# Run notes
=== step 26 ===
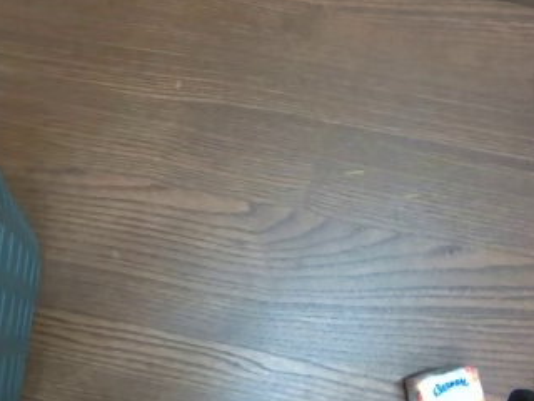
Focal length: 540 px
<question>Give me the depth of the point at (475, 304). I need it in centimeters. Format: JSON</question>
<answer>{"result_cm": 47.8}</answer>
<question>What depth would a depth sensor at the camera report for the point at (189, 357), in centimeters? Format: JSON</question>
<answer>{"result_cm": 43.3}</answer>
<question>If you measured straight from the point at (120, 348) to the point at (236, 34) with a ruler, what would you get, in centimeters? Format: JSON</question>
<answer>{"result_cm": 30.7}</answer>
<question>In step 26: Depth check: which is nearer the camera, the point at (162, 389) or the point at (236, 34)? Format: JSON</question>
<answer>{"result": "point at (162, 389)"}</answer>
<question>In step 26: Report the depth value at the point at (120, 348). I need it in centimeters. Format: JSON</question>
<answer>{"result_cm": 42.8}</answer>
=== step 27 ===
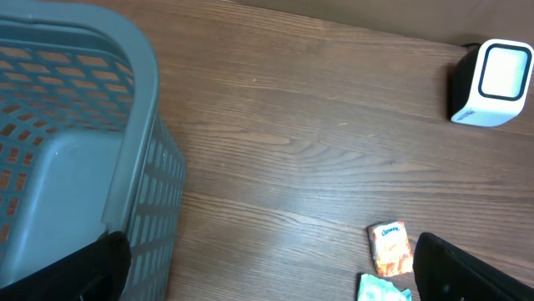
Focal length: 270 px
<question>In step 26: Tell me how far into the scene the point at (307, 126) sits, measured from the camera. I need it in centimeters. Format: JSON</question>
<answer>{"result_cm": 50.5}</answer>
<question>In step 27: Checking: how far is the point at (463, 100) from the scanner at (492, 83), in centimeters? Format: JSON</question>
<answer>{"result_cm": 4.5}</answer>
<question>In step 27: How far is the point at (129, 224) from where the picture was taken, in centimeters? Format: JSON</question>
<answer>{"result_cm": 16.8}</answer>
